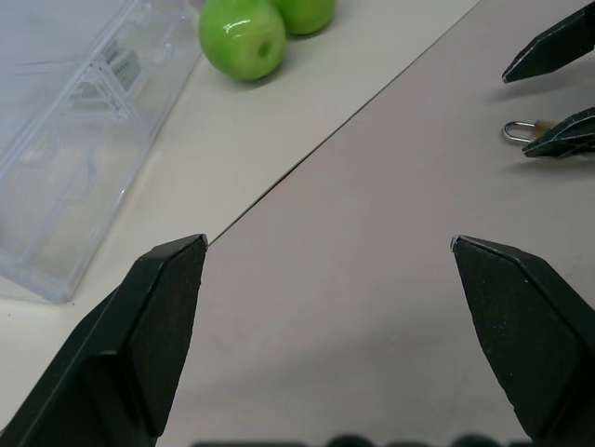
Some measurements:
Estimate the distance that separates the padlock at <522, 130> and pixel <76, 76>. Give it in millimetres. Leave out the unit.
316
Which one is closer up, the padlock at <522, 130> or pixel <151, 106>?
padlock at <522, 130>
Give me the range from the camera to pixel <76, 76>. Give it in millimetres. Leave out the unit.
265
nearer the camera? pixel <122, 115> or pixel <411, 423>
pixel <411, 423>
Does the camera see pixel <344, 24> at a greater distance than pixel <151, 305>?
Yes.
